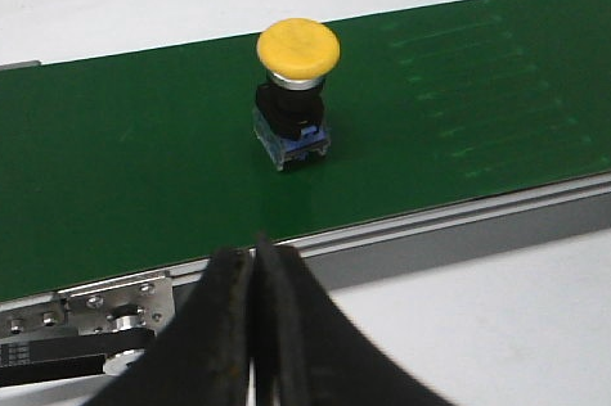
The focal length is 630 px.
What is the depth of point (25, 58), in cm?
48.5
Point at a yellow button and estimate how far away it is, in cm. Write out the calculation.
Position in the image: (299, 49)
Edges: (257, 48), (338, 48)
Span in the image = 338 - 257 = 81 px
Actual span ≈ 3.6 cm
Depth = focal length × actual span / span in the image = 630 × 3.6 / 81 = 28.0 cm
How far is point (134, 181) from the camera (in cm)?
33.3
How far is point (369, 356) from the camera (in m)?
0.079
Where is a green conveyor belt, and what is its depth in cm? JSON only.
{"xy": [50, 177], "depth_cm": 33.4}
